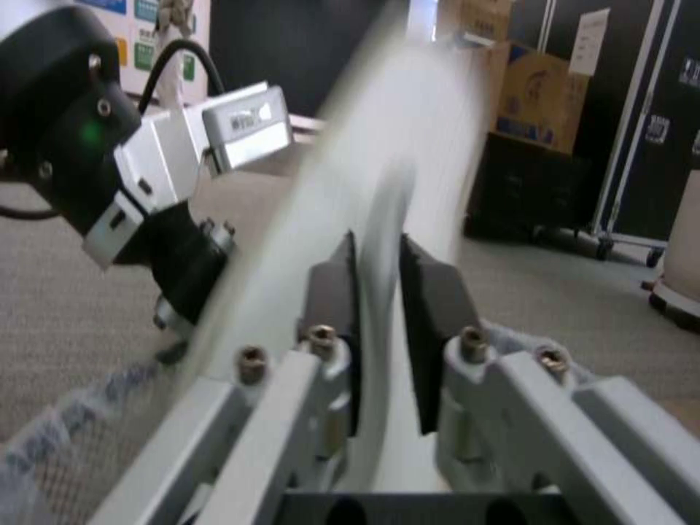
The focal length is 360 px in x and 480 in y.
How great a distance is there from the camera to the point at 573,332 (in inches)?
43.53

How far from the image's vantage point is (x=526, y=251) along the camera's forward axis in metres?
1.85

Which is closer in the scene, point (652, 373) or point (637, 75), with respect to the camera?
point (652, 373)

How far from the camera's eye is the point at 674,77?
1920mm

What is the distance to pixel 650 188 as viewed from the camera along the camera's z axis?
6.854 feet

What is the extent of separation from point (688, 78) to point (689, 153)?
35.1 centimetres

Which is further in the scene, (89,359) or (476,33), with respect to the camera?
(476,33)

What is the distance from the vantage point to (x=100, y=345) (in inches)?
27.37

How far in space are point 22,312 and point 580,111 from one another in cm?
258.5

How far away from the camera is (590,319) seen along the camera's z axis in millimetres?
1221

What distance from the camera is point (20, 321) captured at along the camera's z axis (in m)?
0.71

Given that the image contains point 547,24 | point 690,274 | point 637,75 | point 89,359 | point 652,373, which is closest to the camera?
point 89,359

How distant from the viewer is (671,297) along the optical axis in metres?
1.41

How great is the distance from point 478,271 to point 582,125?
1.25 metres

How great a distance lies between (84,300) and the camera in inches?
32.12

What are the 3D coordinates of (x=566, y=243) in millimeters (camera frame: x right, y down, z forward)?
(1363, -84, 2189)

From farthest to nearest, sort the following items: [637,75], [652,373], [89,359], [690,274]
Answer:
1. [637,75]
2. [690,274]
3. [652,373]
4. [89,359]

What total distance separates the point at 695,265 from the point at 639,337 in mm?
459

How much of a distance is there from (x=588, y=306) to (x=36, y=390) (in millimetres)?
1620

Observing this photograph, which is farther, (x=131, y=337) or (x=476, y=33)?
(x=476, y=33)

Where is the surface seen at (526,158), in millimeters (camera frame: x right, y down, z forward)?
(966, -422, 1910)

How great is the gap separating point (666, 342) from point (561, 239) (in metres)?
1.21

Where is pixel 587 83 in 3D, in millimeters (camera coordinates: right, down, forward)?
(1396, -784, 2036)
